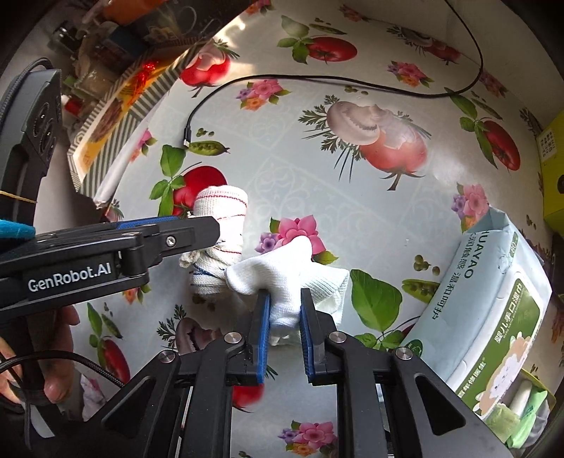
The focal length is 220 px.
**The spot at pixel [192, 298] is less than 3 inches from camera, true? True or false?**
False.

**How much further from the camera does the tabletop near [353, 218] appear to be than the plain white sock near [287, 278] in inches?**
Roughly 2.0 inches.

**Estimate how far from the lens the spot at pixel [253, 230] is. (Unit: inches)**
Roughly 6.9 inches.

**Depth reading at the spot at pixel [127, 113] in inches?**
Roughly 8.8 inches.

